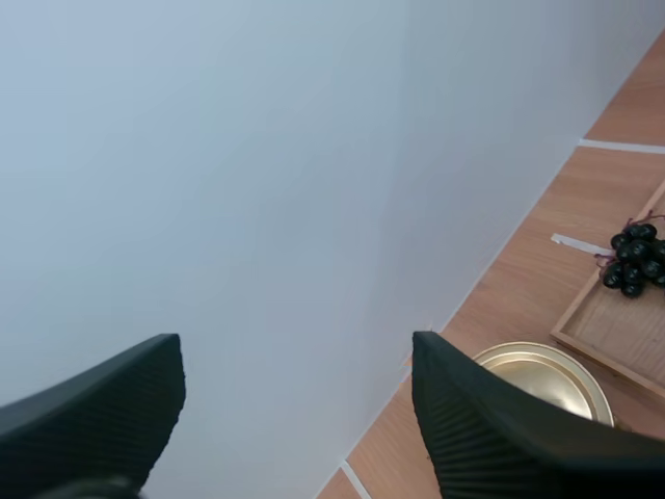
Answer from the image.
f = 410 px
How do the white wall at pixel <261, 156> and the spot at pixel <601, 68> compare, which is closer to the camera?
The white wall at pixel <261, 156>
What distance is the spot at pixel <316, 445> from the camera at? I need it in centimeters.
56.8 centimeters
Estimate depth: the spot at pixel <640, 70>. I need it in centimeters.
62.0 centimeters
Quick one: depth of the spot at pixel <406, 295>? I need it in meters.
0.556 meters
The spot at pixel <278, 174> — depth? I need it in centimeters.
41.3 centimeters
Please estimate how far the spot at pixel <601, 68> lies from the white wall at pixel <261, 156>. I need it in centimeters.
53.8 centimeters
